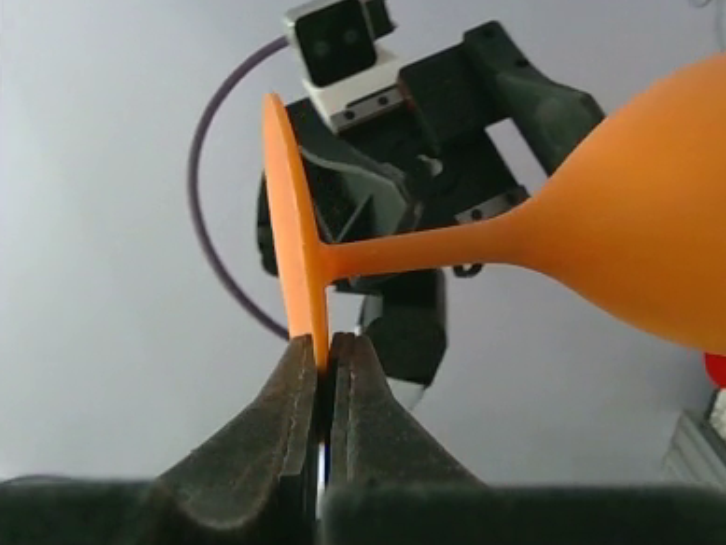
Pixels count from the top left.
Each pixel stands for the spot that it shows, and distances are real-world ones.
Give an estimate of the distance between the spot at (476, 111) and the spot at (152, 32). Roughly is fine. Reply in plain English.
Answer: Close to 580mm.
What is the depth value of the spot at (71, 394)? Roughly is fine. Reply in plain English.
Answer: It's roughly 1007mm from the lens.
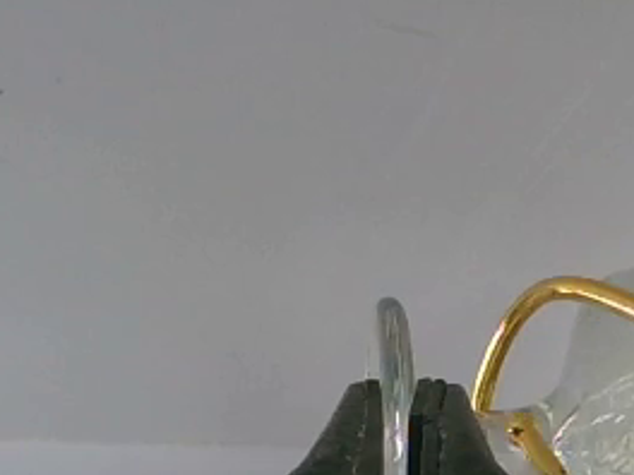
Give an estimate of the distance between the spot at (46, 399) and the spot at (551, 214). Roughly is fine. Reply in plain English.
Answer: Close to 509mm.
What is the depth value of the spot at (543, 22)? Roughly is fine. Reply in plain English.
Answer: It's roughly 387mm from the lens.
